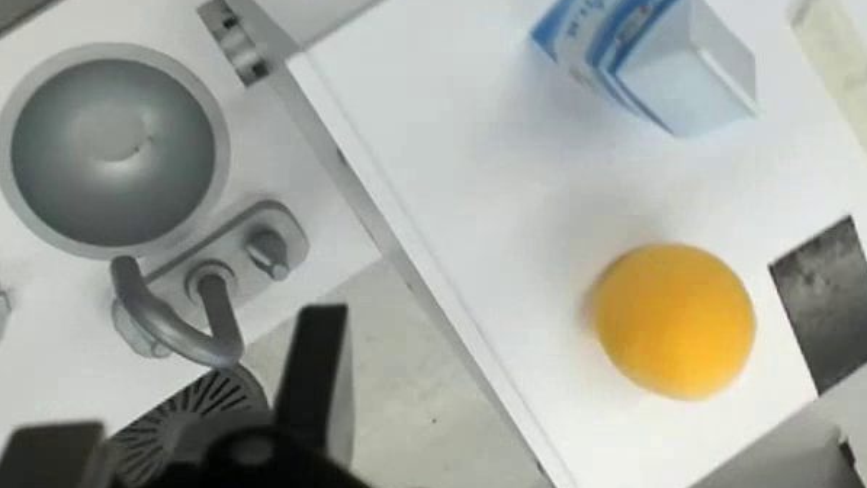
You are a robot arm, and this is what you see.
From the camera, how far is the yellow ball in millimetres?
Close to 442 mm.
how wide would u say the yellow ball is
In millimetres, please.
About 67 mm, judging by the image.
